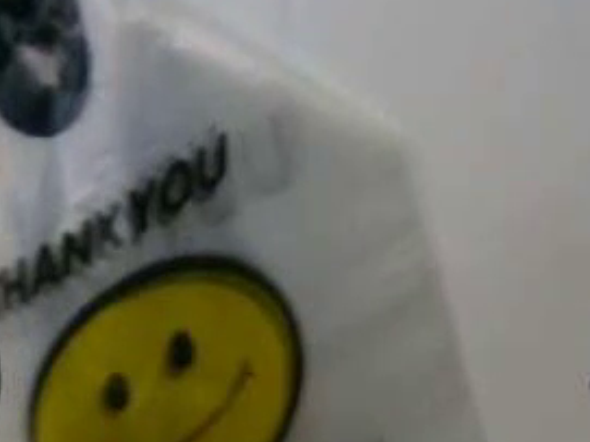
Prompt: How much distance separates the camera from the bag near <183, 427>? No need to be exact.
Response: 38 centimetres

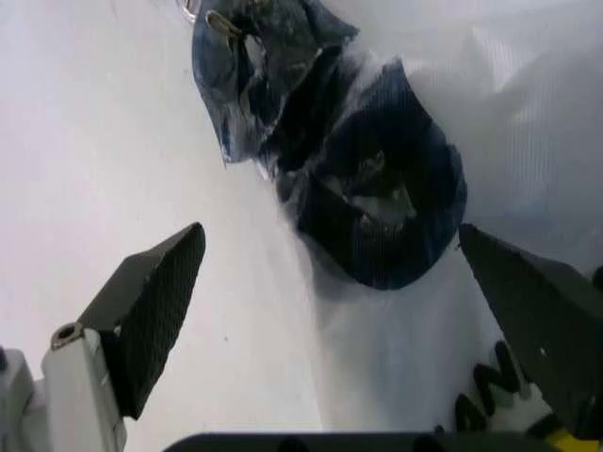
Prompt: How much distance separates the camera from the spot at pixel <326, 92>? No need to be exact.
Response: 12 centimetres

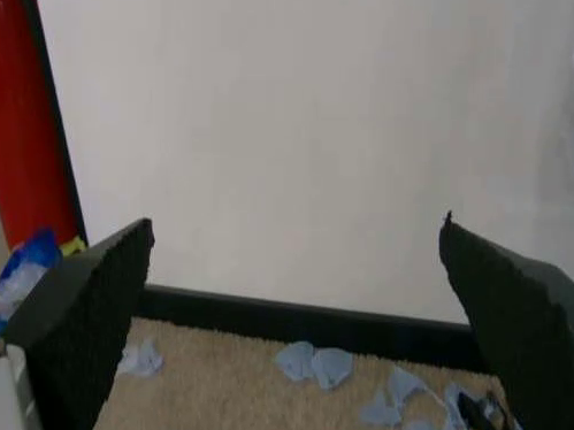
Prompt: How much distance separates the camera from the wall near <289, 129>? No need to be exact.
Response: 46 centimetres

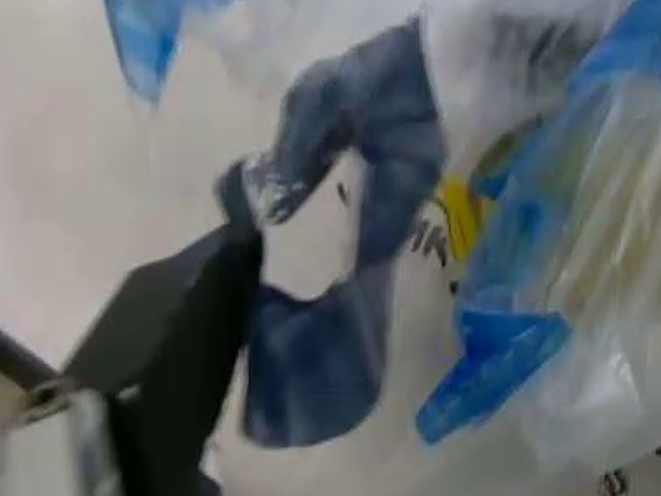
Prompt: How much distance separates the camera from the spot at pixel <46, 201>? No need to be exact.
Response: 67 centimetres

